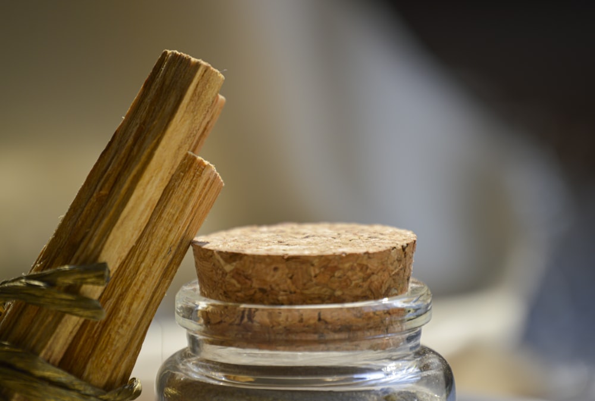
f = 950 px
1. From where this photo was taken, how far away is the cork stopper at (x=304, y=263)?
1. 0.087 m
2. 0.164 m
2
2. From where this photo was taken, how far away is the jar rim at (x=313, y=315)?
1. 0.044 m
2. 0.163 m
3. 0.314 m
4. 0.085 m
2
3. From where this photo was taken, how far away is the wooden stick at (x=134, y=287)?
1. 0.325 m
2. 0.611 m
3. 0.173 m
3
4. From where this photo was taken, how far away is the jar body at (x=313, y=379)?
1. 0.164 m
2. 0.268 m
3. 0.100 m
1
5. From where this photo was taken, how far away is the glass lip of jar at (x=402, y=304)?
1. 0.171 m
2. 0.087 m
1
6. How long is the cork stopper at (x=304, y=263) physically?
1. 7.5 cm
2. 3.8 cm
2
